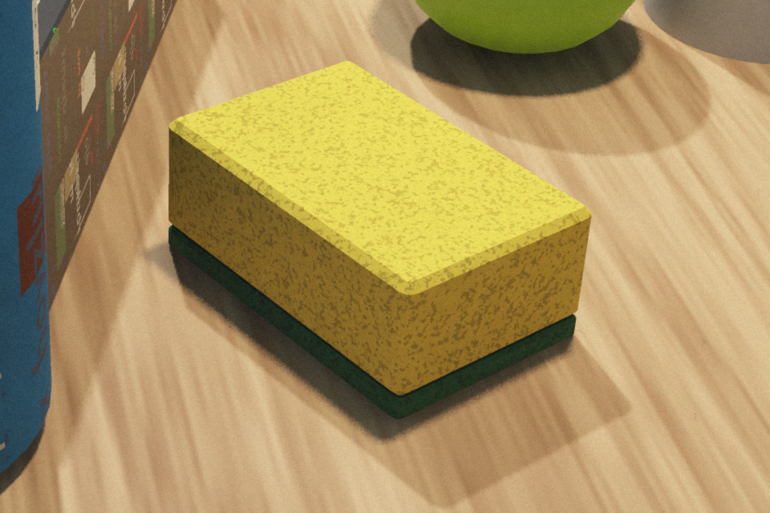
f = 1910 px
1. Point x=13, y=415 is how far from the camera?
In this image, the depth of point x=13, y=415 is roughly 39.9cm.
2. Please determine how far apart point x=18, y=151 and point x=27, y=206 are.
The segment joining point x=18, y=151 and point x=27, y=206 has a length of 1.5cm.
3. If I'm looking through this camera, how far away is point x=33, y=371?
Point x=33, y=371 appears at a camera distance of 40.3cm.
4. Report the depth value at the sponge near x=376, y=234.
The depth of the sponge near x=376, y=234 is 43.1cm.
5. What's the distance to point x=27, y=206 from the camera position?
In camera coordinates, point x=27, y=206 has a depth of 38.1cm.
6. point x=18, y=151 further from lens than point x=424, y=217
(yes/no)
No.
7. What distance separates point x=50, y=310 from the camera?
Along the camera's viewing axis, point x=50, y=310 is 46.2cm out.
